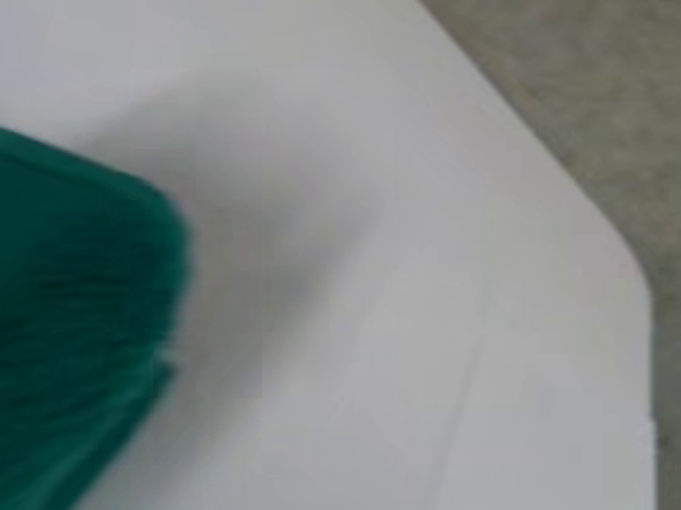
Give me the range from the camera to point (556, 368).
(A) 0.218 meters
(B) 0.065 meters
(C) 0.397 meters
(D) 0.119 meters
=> C
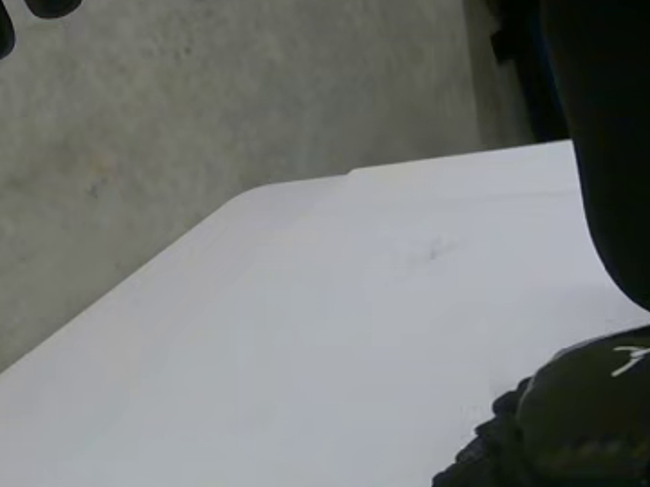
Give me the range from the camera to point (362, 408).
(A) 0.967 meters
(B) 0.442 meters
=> B
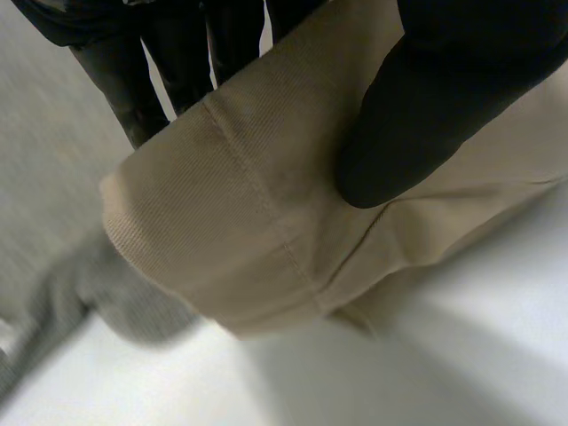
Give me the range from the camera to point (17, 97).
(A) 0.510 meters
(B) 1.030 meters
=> A
